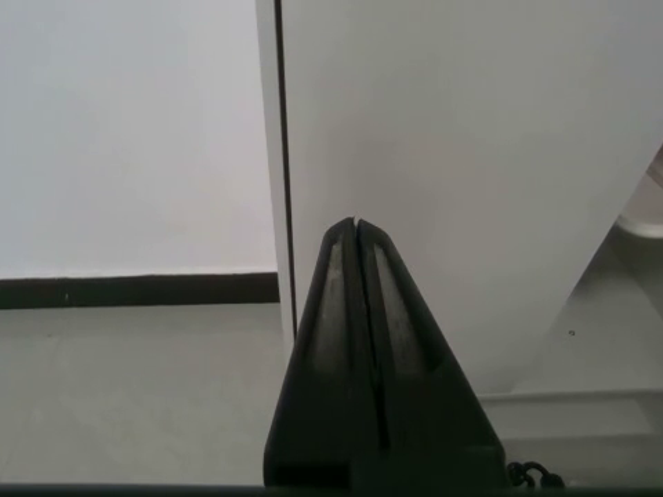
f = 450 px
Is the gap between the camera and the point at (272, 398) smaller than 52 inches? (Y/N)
Y
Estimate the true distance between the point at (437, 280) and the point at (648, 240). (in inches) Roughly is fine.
About 18 inches apart.
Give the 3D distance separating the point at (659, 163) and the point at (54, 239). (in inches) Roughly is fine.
Close to 32 inches.
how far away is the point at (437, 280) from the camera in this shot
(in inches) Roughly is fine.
Estimated at 15 inches.
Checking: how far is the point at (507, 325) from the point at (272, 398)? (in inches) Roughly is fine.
Approximately 16 inches.
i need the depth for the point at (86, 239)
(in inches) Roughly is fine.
Maybe 28 inches.
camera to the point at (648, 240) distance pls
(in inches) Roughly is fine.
I'd say 26 inches.
